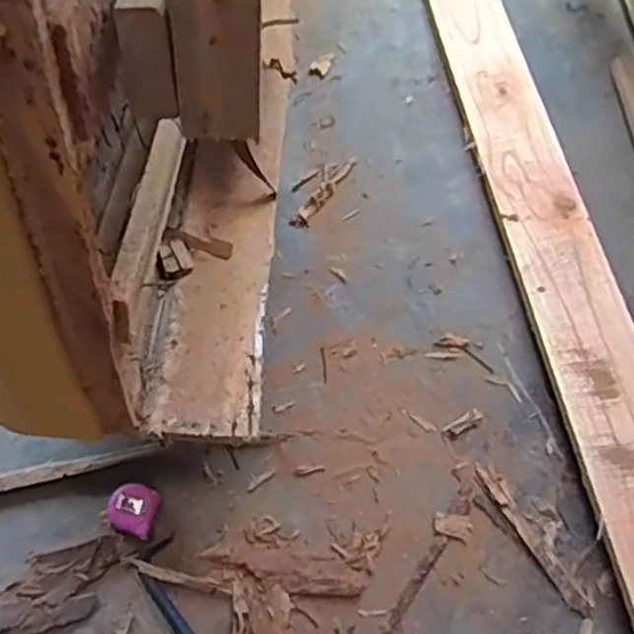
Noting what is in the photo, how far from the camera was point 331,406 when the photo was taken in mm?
908

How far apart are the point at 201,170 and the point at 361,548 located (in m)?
0.528

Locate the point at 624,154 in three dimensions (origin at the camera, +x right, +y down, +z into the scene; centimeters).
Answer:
(47.6, -24.9, 118.6)

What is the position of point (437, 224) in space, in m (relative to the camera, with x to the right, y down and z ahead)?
(0.174, -0.133, 1.076)

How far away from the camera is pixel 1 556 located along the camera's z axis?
758 millimetres

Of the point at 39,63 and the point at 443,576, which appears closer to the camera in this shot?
the point at 39,63

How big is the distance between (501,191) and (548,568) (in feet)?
1.754

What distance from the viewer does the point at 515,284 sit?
1019mm

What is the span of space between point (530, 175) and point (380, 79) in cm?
31.6

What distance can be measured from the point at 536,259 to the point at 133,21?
2.336 ft

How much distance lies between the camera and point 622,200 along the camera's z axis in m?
1.143

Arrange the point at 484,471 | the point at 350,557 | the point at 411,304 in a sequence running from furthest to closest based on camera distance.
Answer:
the point at 411,304 > the point at 484,471 > the point at 350,557

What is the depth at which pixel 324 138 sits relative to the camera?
1.141 m

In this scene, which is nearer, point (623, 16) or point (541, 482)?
point (541, 482)

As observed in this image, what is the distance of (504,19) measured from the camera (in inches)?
49.06

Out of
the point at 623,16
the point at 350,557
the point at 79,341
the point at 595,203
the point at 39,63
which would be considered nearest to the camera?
the point at 39,63

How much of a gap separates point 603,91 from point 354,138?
1.427 feet

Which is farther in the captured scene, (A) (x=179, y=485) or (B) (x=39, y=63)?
(A) (x=179, y=485)

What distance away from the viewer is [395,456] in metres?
0.884

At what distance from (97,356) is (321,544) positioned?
1.216ft

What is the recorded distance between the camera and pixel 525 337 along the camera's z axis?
0.993m

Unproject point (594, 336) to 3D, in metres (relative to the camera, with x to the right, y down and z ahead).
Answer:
(0.355, 0.028, 0.950)

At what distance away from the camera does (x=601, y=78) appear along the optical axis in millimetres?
1263
